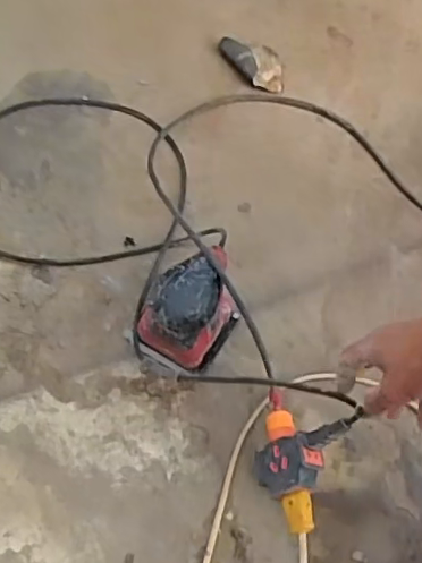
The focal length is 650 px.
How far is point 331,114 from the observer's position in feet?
3.096

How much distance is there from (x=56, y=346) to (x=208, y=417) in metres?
0.210

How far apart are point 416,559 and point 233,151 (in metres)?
0.572

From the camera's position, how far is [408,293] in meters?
0.840

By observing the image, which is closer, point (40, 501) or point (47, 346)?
point (40, 501)

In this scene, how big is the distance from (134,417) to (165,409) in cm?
3.8

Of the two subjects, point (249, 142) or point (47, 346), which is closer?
point (47, 346)

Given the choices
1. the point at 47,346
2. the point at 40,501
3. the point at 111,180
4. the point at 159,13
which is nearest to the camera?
the point at 40,501

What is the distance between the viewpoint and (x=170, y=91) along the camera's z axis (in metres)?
0.950

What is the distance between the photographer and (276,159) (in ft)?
3.029

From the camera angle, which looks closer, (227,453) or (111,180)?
(227,453)

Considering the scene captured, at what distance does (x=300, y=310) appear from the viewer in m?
0.829

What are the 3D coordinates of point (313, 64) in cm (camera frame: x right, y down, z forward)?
(14.9, -31.8, 97.3)

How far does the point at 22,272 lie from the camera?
32.94 inches

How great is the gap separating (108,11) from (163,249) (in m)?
0.406

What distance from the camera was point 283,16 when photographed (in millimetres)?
1010

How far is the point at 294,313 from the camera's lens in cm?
82.6

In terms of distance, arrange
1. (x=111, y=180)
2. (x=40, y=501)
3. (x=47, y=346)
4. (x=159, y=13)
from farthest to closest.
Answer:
(x=159, y=13)
(x=111, y=180)
(x=47, y=346)
(x=40, y=501)

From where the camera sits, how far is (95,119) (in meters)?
0.937

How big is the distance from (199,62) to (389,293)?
440 millimetres

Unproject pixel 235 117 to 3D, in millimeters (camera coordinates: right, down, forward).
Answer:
(34, -234, 943)

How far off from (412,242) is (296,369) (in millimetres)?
241

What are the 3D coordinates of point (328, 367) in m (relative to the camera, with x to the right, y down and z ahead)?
(0.144, 0.107, 0.804)
